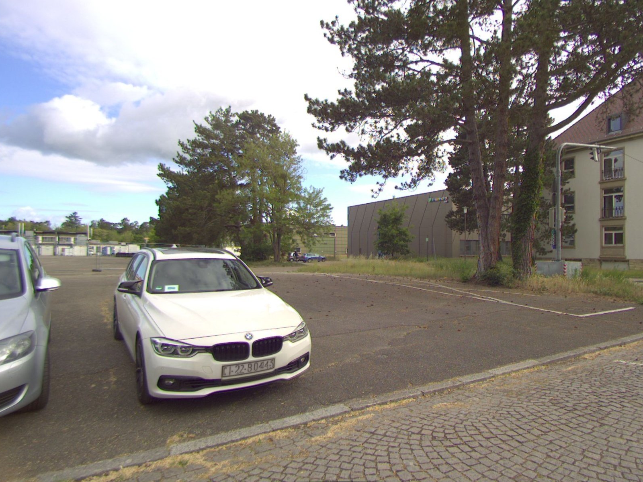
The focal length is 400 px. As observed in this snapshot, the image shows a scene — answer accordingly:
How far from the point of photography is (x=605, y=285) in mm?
12148

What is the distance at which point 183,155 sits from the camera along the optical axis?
48.6m

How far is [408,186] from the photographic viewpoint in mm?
21248

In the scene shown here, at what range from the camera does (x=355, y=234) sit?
7542cm

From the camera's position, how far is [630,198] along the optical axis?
34.8 m

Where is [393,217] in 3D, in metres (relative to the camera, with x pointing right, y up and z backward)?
(8.51, 2.63, -46.27)

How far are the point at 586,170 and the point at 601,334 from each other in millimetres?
38612

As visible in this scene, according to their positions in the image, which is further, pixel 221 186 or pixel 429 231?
pixel 429 231

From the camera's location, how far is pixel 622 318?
855cm

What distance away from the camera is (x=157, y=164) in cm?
4656

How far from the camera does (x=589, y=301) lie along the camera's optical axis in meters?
10.9

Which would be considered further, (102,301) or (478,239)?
(478,239)

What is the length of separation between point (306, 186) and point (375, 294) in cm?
3205

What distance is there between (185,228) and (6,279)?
3989 centimetres

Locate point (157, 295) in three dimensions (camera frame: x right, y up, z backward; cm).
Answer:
(-188, -60, -469)

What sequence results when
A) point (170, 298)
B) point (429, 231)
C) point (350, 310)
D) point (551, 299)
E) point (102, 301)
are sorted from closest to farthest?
point (170, 298), point (350, 310), point (102, 301), point (551, 299), point (429, 231)

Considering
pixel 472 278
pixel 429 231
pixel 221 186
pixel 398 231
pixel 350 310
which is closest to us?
pixel 350 310

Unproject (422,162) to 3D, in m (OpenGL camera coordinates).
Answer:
(3.53, 2.61, -13.57)

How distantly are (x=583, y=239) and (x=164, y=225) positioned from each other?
45714mm

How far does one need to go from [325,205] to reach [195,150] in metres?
18.3

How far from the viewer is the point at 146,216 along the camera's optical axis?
7385 cm

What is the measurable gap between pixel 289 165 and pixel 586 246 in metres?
31.8

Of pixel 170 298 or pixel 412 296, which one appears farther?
pixel 412 296
